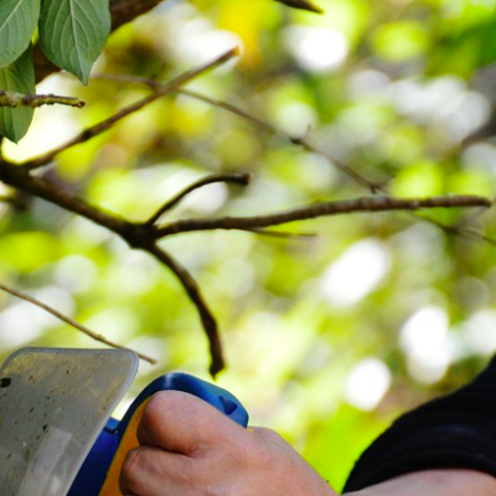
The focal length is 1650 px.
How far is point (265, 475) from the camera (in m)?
0.962
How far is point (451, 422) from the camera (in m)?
1.434
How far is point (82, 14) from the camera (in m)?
0.844
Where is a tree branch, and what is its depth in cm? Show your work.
Location: (318, 211)
Edge pixels: (159, 229), (489, 199)
Size in the image = sqrt((489 - 159)**2 + (229 - 199)**2) = 331 px
Physical size ~ 24.4 cm
Depth = focal length * physical size / size in the image = 1650 * 24.4 / 331 = 121.6 cm
